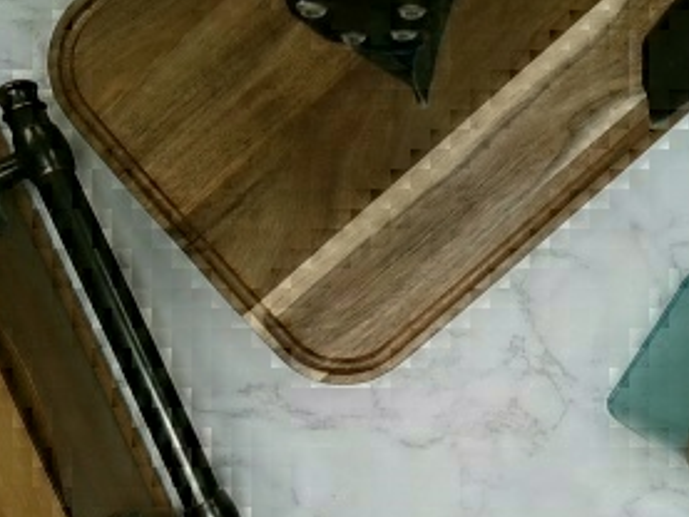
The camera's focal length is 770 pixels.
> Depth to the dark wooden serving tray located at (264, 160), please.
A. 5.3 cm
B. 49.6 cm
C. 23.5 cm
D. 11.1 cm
B.
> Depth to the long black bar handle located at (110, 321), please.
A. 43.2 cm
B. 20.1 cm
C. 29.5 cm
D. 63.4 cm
A.
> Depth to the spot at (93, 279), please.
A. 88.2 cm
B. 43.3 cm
B.
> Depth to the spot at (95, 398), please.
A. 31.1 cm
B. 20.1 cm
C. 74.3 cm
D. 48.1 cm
D.
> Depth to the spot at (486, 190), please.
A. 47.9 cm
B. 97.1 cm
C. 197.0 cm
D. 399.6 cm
A.
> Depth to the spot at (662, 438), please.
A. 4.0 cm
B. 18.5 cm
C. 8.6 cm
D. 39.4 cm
D.
